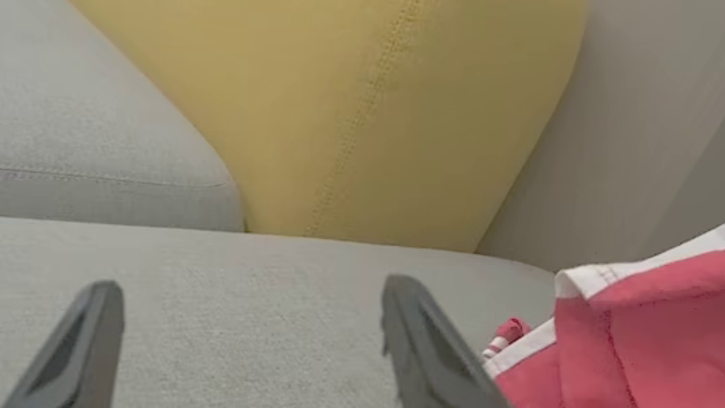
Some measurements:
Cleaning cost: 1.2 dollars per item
Am I right that the spot at x=479, y=12 is closer to the camera than the spot at x=94, y=158, or not?
=> no
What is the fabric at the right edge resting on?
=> The grey sofa seat.
Tell me the distance from the camera to the spot at x=115, y=158. I need it in cm.
=> about 60.2 centimetres
How far from the camera would you say the spot at x=557, y=238 is (cm)?
=> about 85.2 centimetres
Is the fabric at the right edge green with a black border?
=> No, red with a white border.
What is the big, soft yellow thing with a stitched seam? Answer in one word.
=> Cushion
For this image, determine the depth of the yellow backrest at x=330, y=38. I need it in cm.
=> about 68.9 centimetres
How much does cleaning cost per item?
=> Cleaning costs 1.2 dollars per item.
